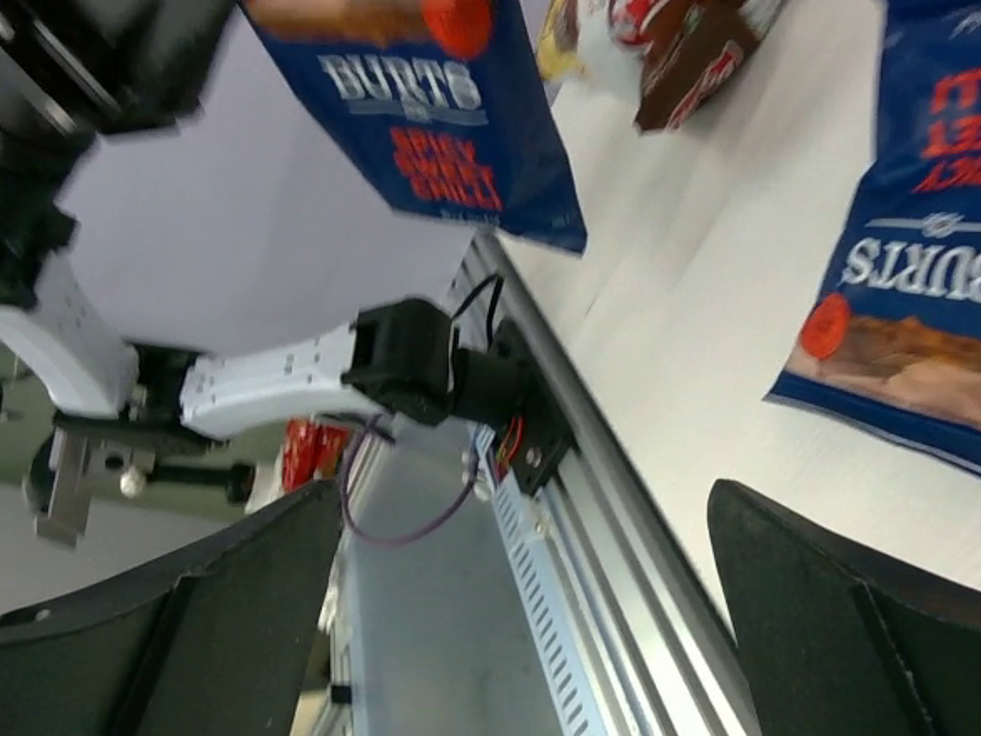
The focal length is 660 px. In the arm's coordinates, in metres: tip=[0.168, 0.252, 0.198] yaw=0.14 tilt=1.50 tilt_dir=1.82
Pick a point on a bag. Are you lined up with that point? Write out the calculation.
Bag: at (928, 341)
Where the gripper would land if it went straight down: (968, 607)
Error right in the picture ≈ 0.032 m, after correcting for the viewing angle (in raw pixels, the point is left of the landing spot)
Error up in the picture ≈ 0.089 m
Picture right, in the arm's axes = (cos(yaw), sin(yaw)) = (cos(0.14), sin(0.14)) = (0.990, 0.140)
Picture up, in the arm's axes = (-sin(yaw), cos(yaw)) = (-0.140, 0.990)
Move = error right × picture right + error up × picture up = 0.032 × (0.990, 0.140) + 0.089 × (-0.140, 0.990) = (0.019, 0.093) m
New position = tip + move = (0.168, 0.252) + (0.019, 0.093) = (0.187, 0.345) m
Length of the move = √(0.019² + 0.093²) = 0.095 m
Lined up (within 0.02 m)? 0.095 ≥ 0.02, so no
